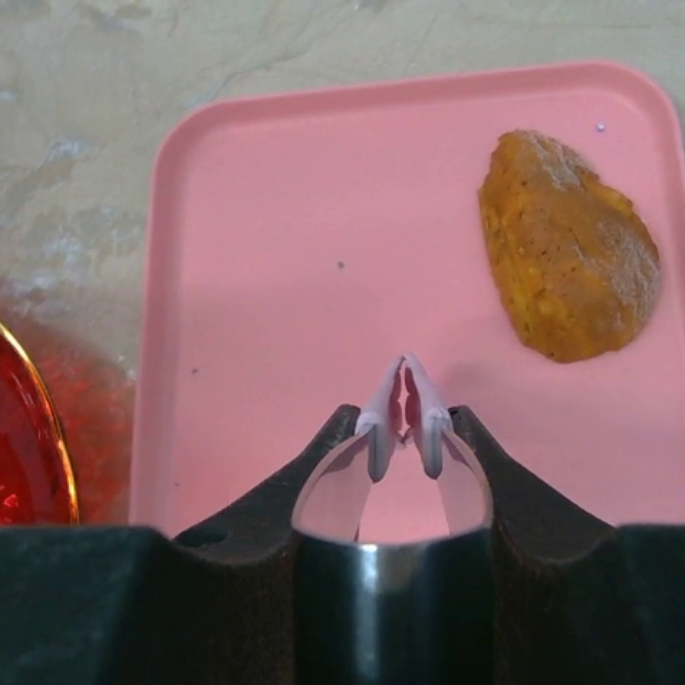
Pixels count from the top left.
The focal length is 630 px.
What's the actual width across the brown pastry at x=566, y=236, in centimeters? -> roughly 5.6 centimeters
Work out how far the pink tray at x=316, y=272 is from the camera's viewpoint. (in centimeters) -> Its depth is about 26.0 centimeters.
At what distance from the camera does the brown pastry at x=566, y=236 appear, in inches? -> Roughly 8.9 inches from the viewpoint.
